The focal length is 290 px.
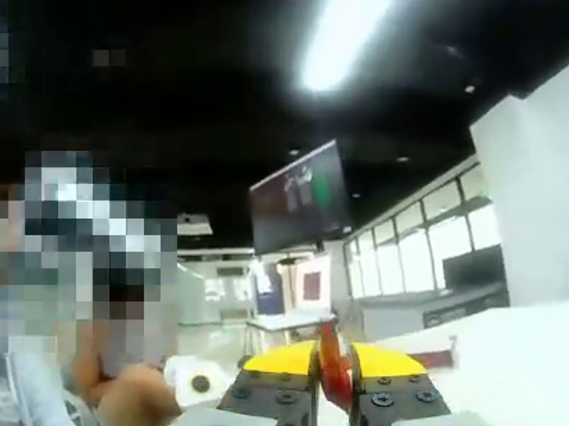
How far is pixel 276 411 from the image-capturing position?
65 mm

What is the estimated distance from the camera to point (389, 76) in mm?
2199

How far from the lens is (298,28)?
5.872ft

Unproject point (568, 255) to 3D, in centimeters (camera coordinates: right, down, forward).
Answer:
(230.6, 38.4, 155.2)

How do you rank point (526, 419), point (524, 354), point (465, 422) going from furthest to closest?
1. point (524, 354)
2. point (526, 419)
3. point (465, 422)

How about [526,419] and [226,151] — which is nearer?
[526,419]

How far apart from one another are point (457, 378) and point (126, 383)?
86.8 centimetres

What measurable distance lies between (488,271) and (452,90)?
2.164m

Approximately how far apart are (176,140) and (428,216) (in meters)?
3.851

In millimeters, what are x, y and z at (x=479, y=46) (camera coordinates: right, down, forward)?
(1534, -1386, 1711)

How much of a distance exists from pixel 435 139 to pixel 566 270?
211.4 centimetres

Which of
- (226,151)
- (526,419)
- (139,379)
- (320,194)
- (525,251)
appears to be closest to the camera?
(526,419)

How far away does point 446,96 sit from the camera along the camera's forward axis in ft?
7.699

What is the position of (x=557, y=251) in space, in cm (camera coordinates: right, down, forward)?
(226.4, 35.3, 166.0)

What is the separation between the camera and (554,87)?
163.7 cm

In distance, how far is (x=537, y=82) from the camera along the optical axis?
5.979 ft

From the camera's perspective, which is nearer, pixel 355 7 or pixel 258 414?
pixel 258 414

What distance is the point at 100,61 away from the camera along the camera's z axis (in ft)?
6.011

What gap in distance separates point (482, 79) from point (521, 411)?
2819mm

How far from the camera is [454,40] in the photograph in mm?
1717

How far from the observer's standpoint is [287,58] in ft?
6.796

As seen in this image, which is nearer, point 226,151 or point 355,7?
point 355,7

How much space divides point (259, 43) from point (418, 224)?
3.908 meters
